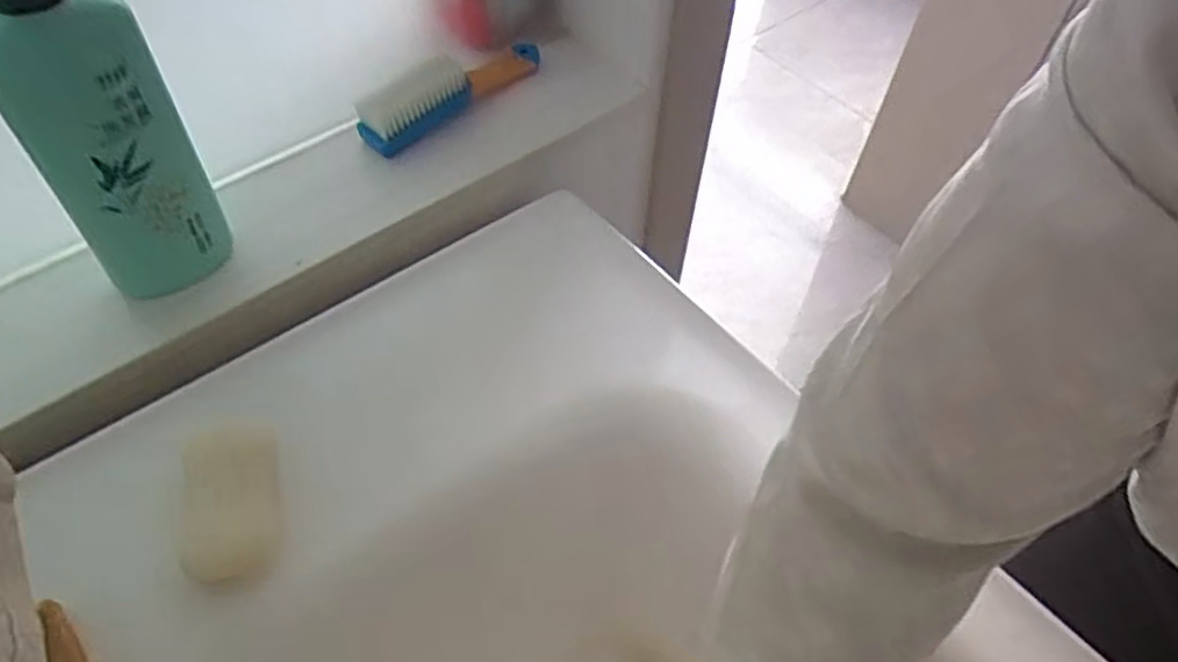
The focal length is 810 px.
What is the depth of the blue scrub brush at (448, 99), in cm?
59.2
